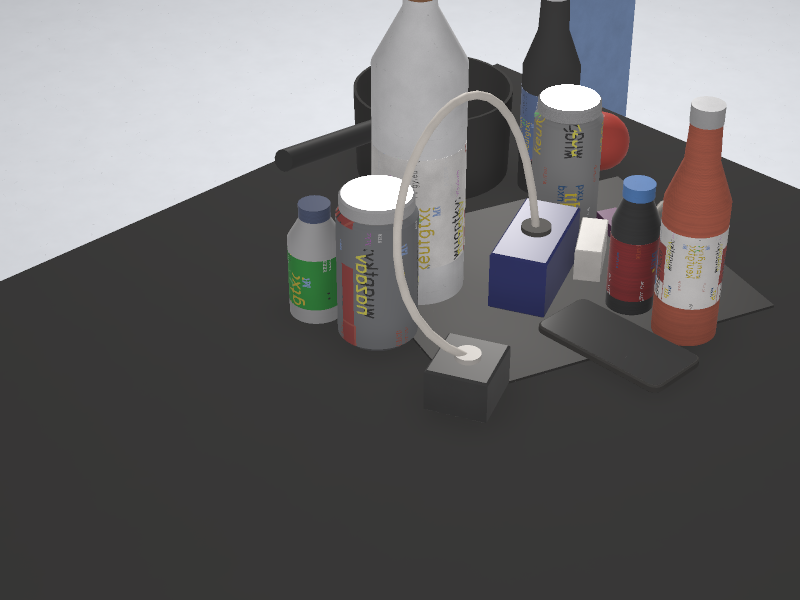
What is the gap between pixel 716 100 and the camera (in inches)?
55.47

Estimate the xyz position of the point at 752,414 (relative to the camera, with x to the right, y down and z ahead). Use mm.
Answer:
(305, 99, 1423)

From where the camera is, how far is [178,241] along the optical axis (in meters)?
1.664

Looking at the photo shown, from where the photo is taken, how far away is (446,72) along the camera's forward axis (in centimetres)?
144.0

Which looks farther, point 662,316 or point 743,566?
point 662,316

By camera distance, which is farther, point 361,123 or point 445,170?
point 361,123

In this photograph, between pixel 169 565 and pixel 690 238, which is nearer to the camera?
pixel 169 565

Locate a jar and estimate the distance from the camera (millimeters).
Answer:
(568, 147), 1594 millimeters

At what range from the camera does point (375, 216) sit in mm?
1417

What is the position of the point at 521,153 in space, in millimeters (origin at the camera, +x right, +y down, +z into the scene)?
(111, -134, 1500)

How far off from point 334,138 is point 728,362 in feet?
1.443

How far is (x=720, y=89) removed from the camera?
3840 millimetres

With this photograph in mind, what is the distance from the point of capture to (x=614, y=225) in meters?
1.511

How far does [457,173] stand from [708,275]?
0.245 m

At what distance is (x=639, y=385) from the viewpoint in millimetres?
1449

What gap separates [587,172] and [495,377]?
30.4 cm

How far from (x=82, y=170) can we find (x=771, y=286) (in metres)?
2.193

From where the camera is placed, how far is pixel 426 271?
1.542m
